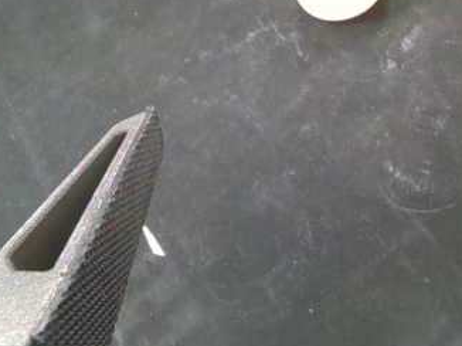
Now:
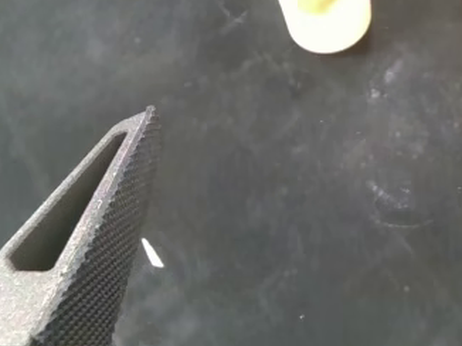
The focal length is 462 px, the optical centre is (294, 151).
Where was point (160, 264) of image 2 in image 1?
[162, 252]
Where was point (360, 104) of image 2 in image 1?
[375, 76]
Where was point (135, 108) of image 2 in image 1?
[133, 88]
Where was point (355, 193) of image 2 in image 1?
[368, 174]
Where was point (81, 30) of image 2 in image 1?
[78, 4]
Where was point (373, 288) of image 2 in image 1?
[389, 279]
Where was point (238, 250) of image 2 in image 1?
[243, 237]
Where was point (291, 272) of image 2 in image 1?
[299, 261]
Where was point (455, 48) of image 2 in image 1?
out of view
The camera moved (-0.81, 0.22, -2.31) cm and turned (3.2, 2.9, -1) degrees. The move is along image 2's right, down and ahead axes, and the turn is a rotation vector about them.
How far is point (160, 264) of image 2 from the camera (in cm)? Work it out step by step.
In image 1: (162, 252)
Lens distortion: small
Corrected for the turn = (162, 252) rotated by (-3.2, -2.9, 1) degrees = (132, 279)
Disparity in x = 132 - 160 = -28 px
Pixels from centre = 132 - 294 = -162 px
Depth = (focal length * move right - pixels from centre * move ahead) / disparity = (462 * (-0.81) - (-162) * (-2.31)) / (-28) = (-374.22 - 374.22) / (-28) = -748.44 / (-28) = 26.7 cm
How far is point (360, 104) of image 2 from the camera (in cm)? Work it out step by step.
In image 1: (375, 76)
Lens distortion: small
Corrected for the turn = (375, 76) rotated by (-3.2, -2.9, 1) degrees = (352, 104)
Disparity in x = 352 - 360 = -8 px, too small to triangulate
Depth ~ 28.4 cm
